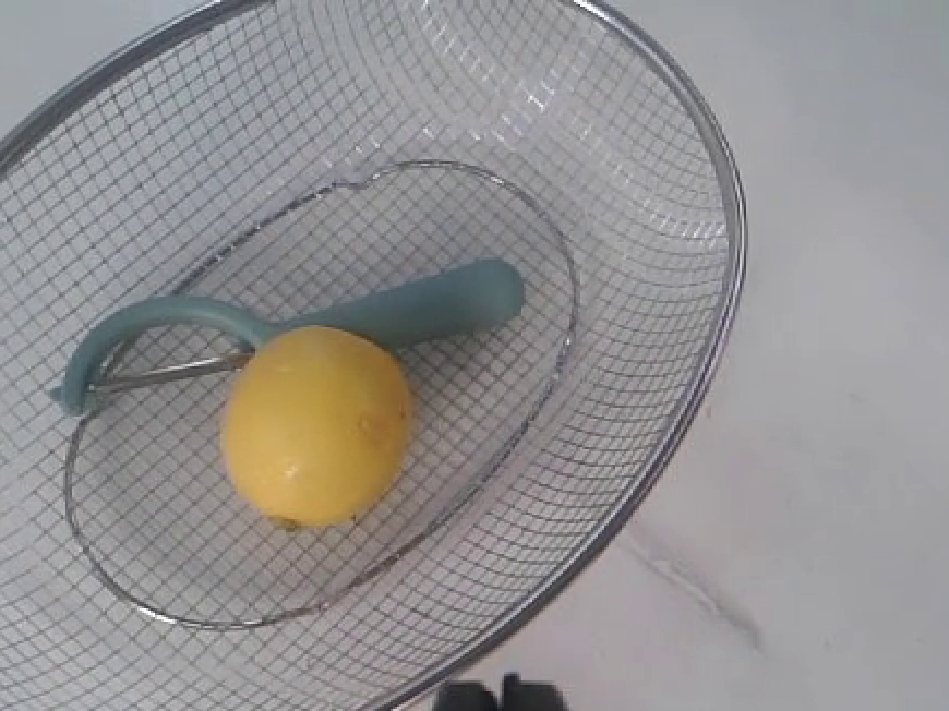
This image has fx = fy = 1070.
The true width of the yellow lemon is 55 mm.
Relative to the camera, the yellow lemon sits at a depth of 316 mm.
